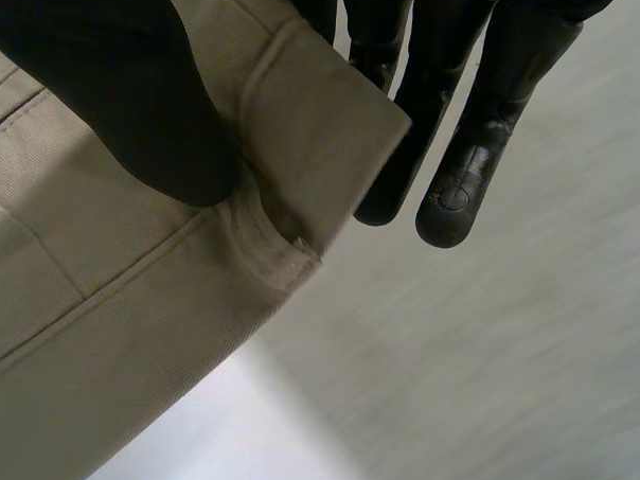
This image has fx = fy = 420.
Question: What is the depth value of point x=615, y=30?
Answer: 21.1 inches

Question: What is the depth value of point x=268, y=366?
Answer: 26.4 inches

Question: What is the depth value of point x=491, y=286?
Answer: 23.3 inches

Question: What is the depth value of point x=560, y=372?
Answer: 22.7 inches

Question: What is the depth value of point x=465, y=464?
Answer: 24.1 inches

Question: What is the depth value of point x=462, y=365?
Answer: 23.8 inches

